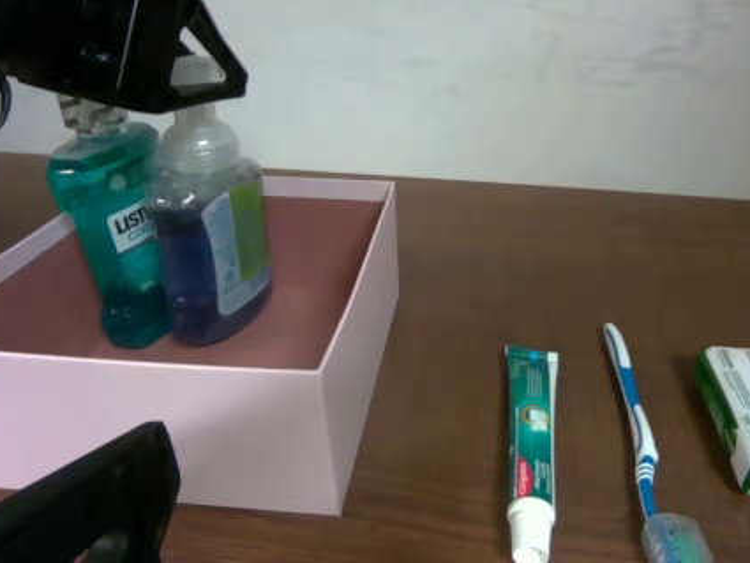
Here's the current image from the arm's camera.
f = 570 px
Operator: What's the z-distance of the teal Listerine mouthwash bottle at (99,166) from the camera?
Robot: It's about 31.5 cm away.
Operator: What's the z-distance of the toothpaste at (532,366) from the camera?
Robot: It's about 34.9 cm away.
Operator: Left of the end effector or right of it, where's the teal Listerine mouthwash bottle at (99,166)?
Robot: Easy: left.
Operator: Is the toothpaste at (532,366) leftwards compared to the claw?
Robot: Nope
